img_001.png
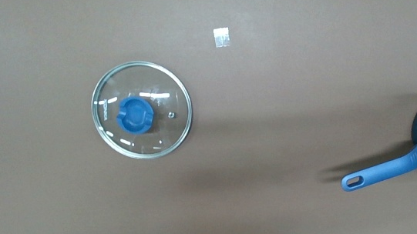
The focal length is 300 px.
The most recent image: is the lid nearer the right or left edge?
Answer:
left
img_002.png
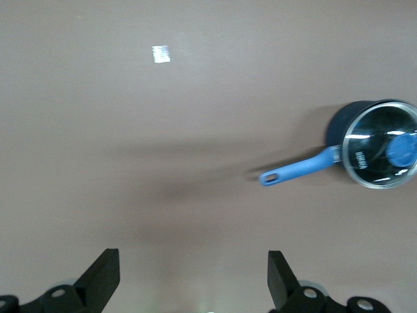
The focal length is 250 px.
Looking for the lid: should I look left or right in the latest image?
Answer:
right
